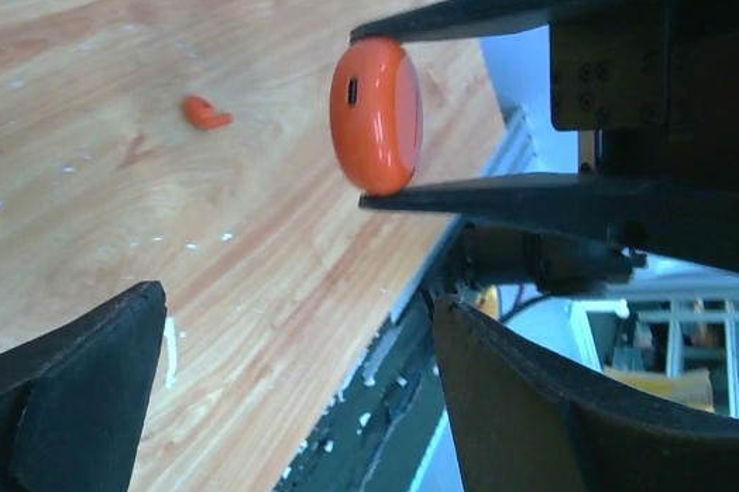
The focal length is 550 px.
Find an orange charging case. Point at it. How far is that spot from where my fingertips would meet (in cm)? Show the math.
Where the fingertips would meet: pixel (293, 296), depth: about 14.9 cm
Orange charging case: pixel (374, 102), depth: about 15.5 cm
Ahead = object depth - fingertip depth = 15.5 - 14.9 = 0.6 cm
Right of the fingertips: about 2.3 cm
Down from the fingertips: about -5.4 cm
Total distance = sqrt(ahead^2 + right^2 + down^2) = sqrt(0.6^2 + 2.3^2 + (-5.4)^2) = 5.9 cm
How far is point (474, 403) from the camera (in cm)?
10.9
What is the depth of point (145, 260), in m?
0.267
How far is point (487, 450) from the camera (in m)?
0.101
